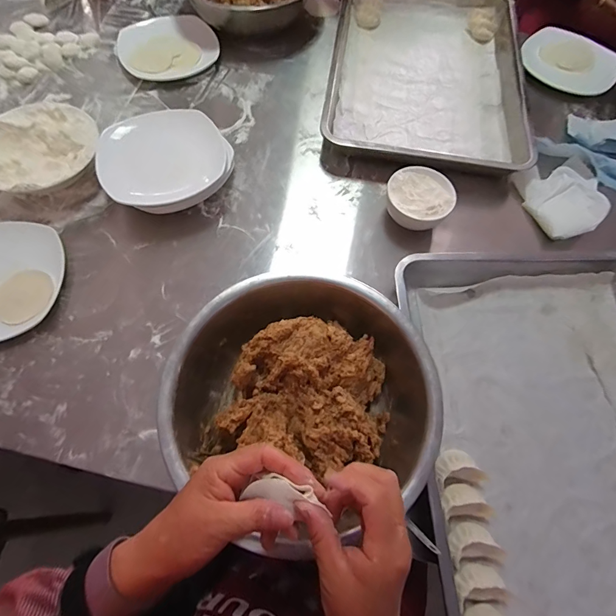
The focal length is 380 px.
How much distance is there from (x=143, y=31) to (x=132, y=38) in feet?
0.078

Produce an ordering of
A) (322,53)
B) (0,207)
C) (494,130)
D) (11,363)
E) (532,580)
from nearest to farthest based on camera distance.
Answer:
(532,580) → (11,363) → (0,207) → (494,130) → (322,53)

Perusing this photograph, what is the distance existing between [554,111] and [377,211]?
39.3 centimetres

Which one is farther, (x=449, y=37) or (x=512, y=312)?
(x=449, y=37)

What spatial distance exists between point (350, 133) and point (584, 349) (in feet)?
1.559

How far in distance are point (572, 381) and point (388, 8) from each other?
759mm

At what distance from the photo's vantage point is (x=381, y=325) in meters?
0.481

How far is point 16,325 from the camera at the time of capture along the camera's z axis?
47.2 centimetres

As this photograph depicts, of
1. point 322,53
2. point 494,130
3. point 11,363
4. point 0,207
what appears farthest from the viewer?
point 322,53

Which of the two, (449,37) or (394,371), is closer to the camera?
(394,371)

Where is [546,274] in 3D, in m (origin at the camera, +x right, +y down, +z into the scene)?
(0.322, -0.046, 0.513)

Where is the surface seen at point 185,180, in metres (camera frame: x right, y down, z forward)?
(-0.171, -0.177, 0.529)

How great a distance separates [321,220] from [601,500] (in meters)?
0.485

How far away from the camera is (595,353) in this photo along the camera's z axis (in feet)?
1.604

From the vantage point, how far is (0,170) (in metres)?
0.528

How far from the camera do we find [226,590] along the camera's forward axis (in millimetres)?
361

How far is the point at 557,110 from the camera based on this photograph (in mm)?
670

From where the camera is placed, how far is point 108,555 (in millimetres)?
269

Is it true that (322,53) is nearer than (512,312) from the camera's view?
No

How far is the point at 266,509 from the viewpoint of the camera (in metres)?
0.268

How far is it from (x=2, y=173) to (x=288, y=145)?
41.3 centimetres

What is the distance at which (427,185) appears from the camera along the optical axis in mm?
551

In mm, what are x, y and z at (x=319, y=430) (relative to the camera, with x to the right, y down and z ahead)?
(12, 125, 387)
